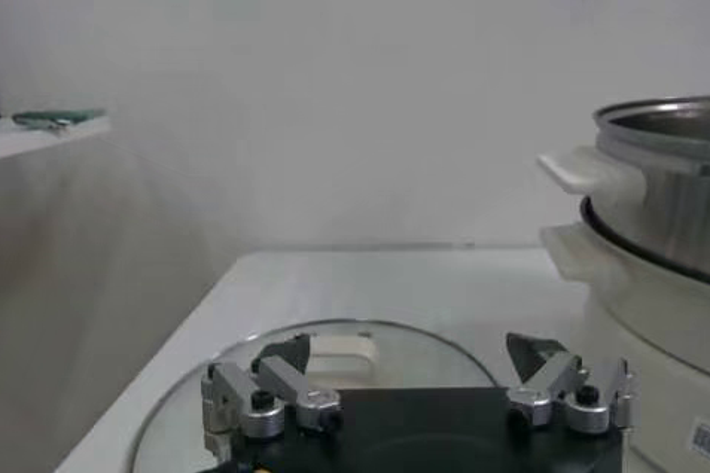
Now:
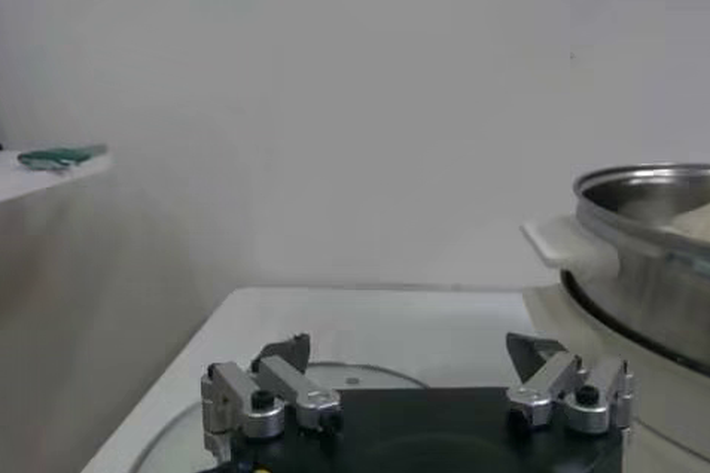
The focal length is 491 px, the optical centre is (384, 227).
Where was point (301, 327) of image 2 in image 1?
[311, 288]
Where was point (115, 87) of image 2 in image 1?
[111, 49]
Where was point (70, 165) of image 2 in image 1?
[67, 125]
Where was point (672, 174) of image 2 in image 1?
[697, 107]
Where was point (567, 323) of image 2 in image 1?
[590, 257]
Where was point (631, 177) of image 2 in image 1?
[655, 112]
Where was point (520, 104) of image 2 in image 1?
[531, 50]
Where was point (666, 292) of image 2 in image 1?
[699, 209]
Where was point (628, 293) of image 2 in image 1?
[656, 217]
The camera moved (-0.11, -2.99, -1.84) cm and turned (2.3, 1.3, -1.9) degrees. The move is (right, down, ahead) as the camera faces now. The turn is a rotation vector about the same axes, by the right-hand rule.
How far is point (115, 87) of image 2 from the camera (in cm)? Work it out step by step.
In image 1: (111, 49)
Lens distortion: small
Corrected for the turn = (111, 49) rotated by (-2.3, -1.3, 1.9) degrees = (106, 60)
Disparity in y = 60 − 87 = -27 px
Pixels from centre = 60 − 227 = -167 px
Depth = (focal length × move down − pixels from centre × move ahead) / disparity = (491 × (-2.99) − (-167) × (-1.84)) / (-27) = (-1468.09 − 307.28) / (-27) = -1775.37 / (-27) = 65.8 cm
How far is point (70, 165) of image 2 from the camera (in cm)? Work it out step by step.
In image 1: (67, 125)
Lens distortion: small
Corrected for the turn = (67, 125) rotated by (-2.3, -1.3, 1.9) degrees = (57, 133)
Disparity in y = 133 − 165 = -32 px
Pixels from centre = 133 − 227 = -94 px
Depth = (focal length × move down − pixels from centre × move ahead) / disparity = (491 × (-2.99) − (-94) × (-1.84)) / (-32) = (-1468.09 − 172.96) / (-32) = -1641.05 / (-32) = 51.3 cm
